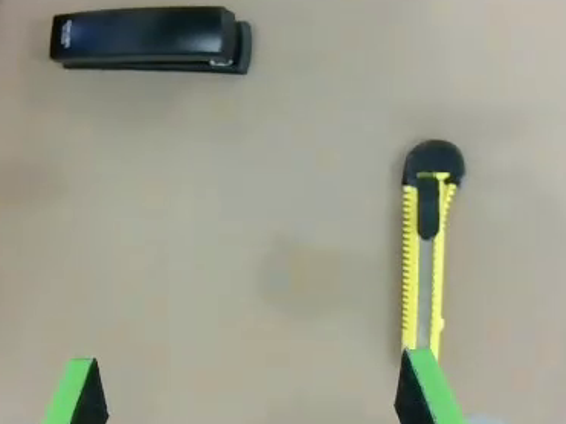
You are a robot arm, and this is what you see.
Relative to the camera, the knife @ (423, 260) sits at a depth of 33.1 centimetres.
From the lens, the stapler @ (150, 40) is about 28.2 centimetres away.
The real-world distance between the stapler @ (150, 40) and the knife @ (423, 260) is approximately 20.5 centimetres.
The camera is separated from the surface at (356, 138) by 33.0 centimetres.
